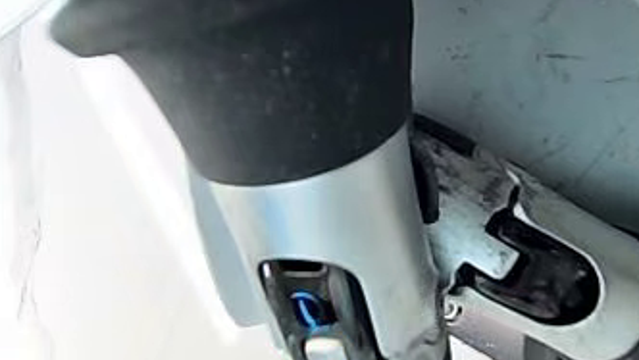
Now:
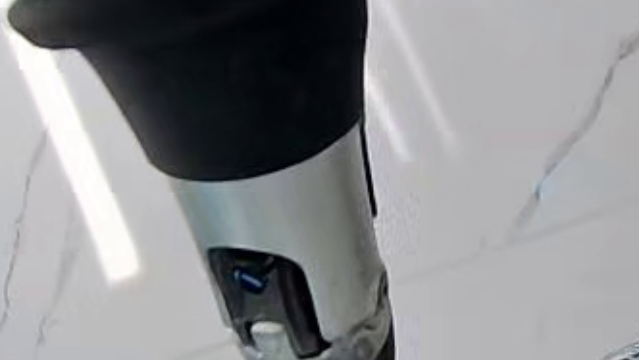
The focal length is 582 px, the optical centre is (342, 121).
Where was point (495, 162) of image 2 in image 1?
hidden
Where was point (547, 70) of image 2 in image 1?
hidden
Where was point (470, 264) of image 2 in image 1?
out of view
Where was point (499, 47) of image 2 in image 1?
hidden
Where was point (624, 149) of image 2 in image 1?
hidden
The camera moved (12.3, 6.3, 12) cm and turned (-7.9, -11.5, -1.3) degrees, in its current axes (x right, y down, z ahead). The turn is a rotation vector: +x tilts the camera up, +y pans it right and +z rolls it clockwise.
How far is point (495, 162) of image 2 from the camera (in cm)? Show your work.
Same point in image 1: hidden, so can't triangulate
Depth by eye ~ 54.1 cm
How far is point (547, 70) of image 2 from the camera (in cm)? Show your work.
Same point in image 1: hidden, so can't triangulate
Depth by eye ~ 52.2 cm
